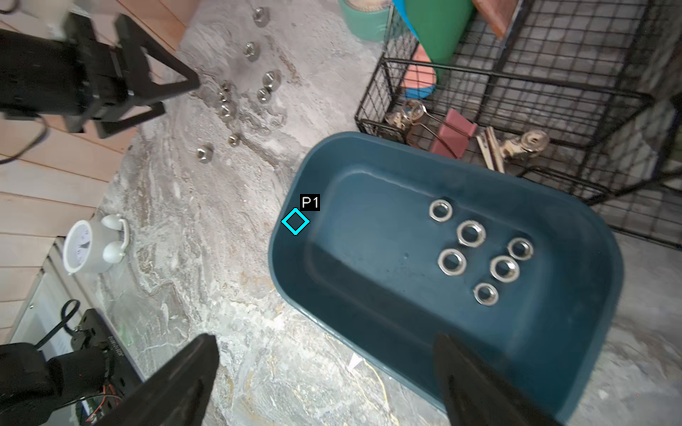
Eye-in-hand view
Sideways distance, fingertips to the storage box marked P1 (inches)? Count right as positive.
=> -1.5
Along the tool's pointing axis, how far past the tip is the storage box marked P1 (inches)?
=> 6.6
